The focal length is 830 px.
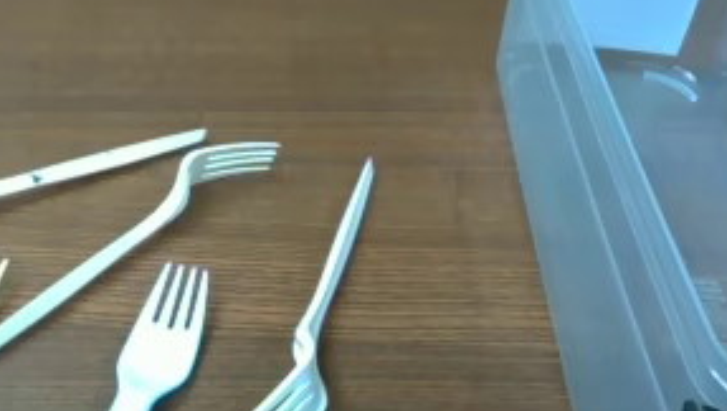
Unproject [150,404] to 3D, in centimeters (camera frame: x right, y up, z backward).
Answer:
(-7.1, -6.6, -27.3)

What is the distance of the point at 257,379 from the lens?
0.946ft

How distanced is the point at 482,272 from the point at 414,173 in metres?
0.07

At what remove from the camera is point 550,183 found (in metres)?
0.33

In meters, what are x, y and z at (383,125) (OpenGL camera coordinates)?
(0.009, 0.040, -0.410)

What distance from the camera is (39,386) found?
10.77 inches

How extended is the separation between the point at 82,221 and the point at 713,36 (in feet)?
1.12

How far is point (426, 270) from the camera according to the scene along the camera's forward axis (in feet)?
1.11

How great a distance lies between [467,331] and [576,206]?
6.3cm

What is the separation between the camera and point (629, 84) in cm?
46.0

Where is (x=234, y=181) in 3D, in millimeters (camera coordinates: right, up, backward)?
(-59, 11, -365)

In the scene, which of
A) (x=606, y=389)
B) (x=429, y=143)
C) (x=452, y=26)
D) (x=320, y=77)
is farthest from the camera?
(x=452, y=26)

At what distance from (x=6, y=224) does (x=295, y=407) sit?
146 mm

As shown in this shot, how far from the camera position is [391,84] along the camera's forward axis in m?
0.44

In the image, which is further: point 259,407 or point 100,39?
point 100,39

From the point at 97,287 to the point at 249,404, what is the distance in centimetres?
7.8

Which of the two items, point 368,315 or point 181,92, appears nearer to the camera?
point 368,315

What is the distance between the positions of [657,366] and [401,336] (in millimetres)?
109

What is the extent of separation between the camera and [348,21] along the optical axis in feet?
1.60

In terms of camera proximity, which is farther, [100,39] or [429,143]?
[100,39]

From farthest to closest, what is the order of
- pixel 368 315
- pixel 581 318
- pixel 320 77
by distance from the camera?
pixel 320 77, pixel 368 315, pixel 581 318

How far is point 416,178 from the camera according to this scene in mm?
381

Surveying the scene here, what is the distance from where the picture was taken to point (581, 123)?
28.6 cm
